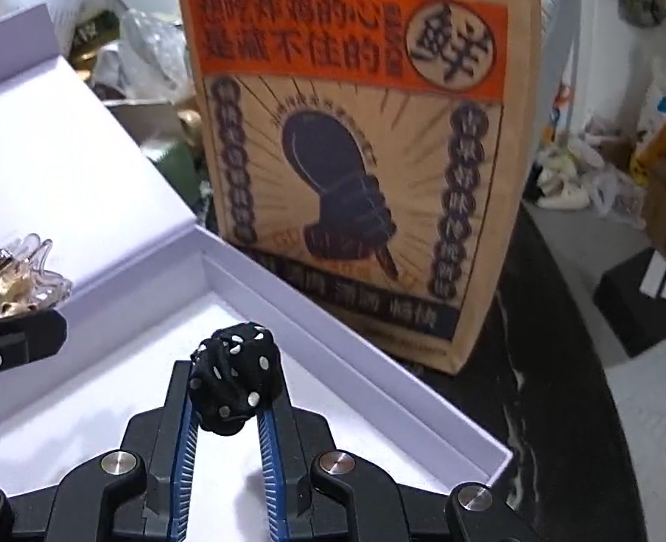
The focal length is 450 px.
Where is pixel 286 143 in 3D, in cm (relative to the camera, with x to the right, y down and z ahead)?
(-2.1, -6.0, 20.6)

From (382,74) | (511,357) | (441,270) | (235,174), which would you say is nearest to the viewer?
(382,74)

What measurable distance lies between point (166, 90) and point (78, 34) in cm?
20.4

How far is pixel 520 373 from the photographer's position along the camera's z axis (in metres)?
0.248

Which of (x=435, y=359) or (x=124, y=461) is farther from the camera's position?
(x=435, y=359)

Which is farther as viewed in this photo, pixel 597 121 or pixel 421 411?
pixel 597 121

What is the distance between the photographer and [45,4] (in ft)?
0.887

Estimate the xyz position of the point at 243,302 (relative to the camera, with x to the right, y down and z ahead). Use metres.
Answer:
(-0.054, 0.019, 0.271)

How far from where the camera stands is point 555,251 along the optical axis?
4.604ft

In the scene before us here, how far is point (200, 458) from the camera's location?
8.36 inches

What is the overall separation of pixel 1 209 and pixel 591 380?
0.385 meters

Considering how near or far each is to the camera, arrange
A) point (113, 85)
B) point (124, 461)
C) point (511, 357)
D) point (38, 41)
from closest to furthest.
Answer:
point (124, 461) < point (511, 357) < point (38, 41) < point (113, 85)

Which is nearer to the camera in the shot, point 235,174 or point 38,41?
point 235,174

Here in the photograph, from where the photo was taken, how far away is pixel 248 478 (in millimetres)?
205

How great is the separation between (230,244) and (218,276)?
2.8cm

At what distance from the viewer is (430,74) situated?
156 mm

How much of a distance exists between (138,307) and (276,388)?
7.45 inches

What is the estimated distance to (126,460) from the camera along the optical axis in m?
0.071

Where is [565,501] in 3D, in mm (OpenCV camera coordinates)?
(125, 114, 188)

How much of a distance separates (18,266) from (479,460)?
201 mm

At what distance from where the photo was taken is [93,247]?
0.788ft

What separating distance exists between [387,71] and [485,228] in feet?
0.248

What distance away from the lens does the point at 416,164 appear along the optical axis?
0.184 metres
